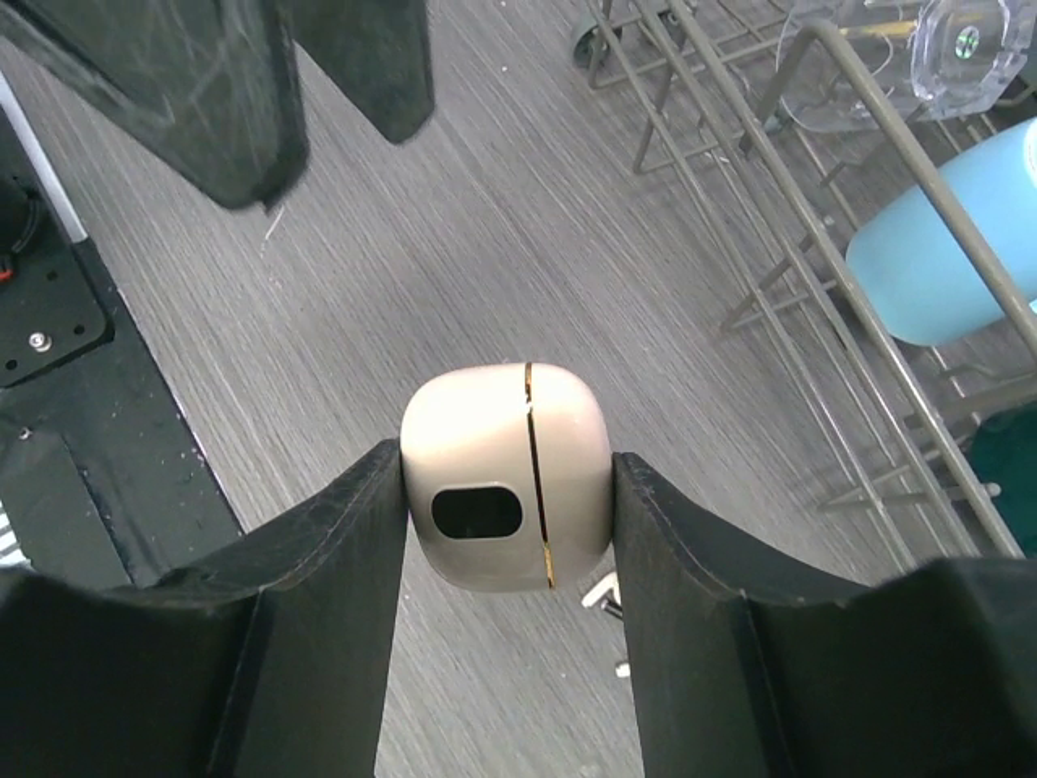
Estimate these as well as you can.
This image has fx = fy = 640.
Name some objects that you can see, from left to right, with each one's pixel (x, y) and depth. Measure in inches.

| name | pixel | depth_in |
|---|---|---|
| small white plastic piece | [507, 477] | 4.9 |
| metal wire dish rack | [776, 201] | 15.9 |
| light blue cup | [911, 268] | 12.3 |
| clear glass | [932, 59] | 11.4 |

